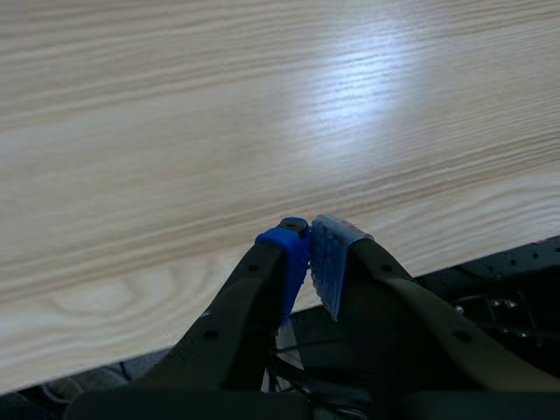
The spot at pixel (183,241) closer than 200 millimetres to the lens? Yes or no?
yes
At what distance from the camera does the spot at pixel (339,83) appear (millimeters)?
roughly 188 millimetres
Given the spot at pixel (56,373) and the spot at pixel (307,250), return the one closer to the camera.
the spot at pixel (307,250)
